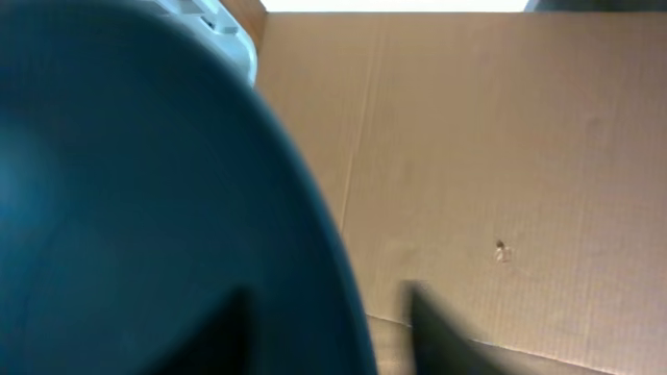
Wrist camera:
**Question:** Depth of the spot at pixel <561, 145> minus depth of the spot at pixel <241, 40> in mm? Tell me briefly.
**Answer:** The spot at pixel <561, 145> sits 104 millimetres further back.

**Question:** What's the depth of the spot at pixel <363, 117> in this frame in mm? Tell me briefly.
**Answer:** The depth is 470 millimetres.

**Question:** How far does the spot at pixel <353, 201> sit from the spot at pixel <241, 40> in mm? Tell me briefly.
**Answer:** Roughly 245 millimetres.

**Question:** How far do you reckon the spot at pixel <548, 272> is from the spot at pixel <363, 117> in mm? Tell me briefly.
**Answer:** They're about 296 millimetres apart.

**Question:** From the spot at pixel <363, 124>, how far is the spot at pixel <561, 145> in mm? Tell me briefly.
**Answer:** ~244 millimetres

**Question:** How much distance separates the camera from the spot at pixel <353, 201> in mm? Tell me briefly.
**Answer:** Its depth is about 457 millimetres.

